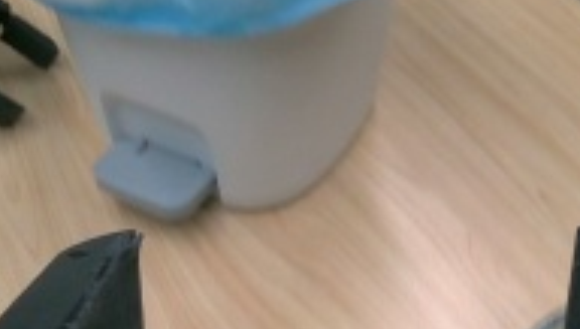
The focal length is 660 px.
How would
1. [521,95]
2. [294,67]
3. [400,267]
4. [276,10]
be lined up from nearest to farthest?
1. [276,10]
2. [294,67]
3. [400,267]
4. [521,95]

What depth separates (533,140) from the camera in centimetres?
44.8

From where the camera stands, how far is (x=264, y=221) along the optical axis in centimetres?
39.8

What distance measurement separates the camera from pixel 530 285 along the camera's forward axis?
369mm

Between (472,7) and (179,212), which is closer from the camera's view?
(179,212)

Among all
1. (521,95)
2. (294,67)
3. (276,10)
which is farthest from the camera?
(521,95)

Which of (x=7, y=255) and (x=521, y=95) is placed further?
(x=521, y=95)

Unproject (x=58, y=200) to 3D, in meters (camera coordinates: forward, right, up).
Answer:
(0.409, -0.144, -0.023)

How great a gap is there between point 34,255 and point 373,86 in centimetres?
23.1

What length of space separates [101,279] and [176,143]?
0.305 m

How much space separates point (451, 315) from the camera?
1.164ft

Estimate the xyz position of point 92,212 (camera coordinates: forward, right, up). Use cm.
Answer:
(40.3, -12.1, -3.0)

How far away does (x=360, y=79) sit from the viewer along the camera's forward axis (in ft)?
1.284

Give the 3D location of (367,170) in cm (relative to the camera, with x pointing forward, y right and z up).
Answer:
(42.8, 5.0, -0.5)

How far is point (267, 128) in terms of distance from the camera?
1.140 ft

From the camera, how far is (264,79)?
321 mm

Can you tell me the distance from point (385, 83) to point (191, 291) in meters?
0.217

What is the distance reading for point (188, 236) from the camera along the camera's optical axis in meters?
0.390

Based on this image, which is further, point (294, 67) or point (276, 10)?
point (294, 67)

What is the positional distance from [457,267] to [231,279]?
5.16 inches

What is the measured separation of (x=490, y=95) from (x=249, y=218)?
205 mm

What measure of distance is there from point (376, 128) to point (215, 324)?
182 millimetres

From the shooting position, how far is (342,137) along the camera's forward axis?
0.408 metres
